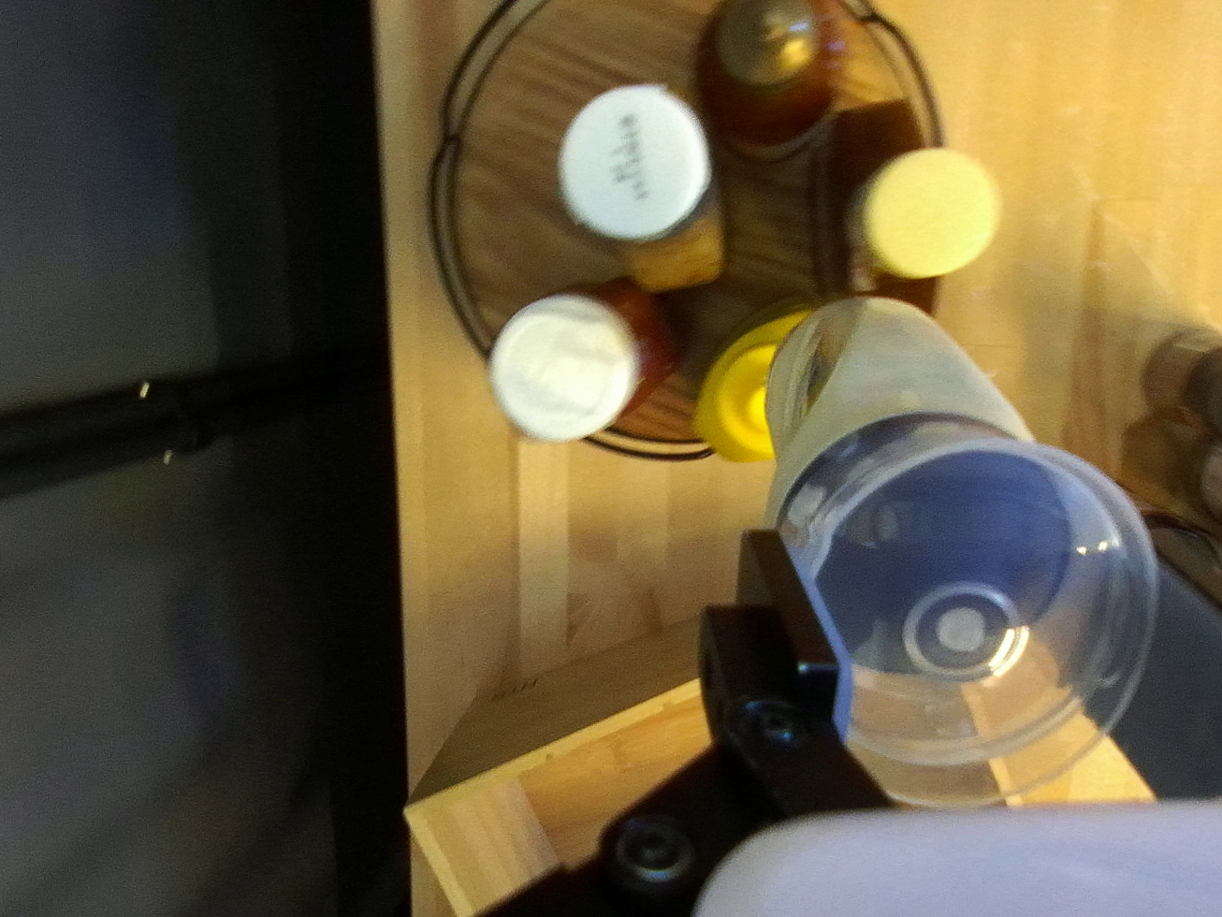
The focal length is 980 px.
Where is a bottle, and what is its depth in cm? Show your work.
Location: (637, 177)
Opposite edges: (566, 204), (712, 175)
Apparent size = sqrt((712 - 566)^2 + (204 - 175)^2) = 149 px
Physical size ≈ 4.2 cm
Depth = focal length * physical size / apparent size = 980 * 4.2 / 149 = 27.6 cm
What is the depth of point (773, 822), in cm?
10.1
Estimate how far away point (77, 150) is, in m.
0.543
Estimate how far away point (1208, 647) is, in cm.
12.8
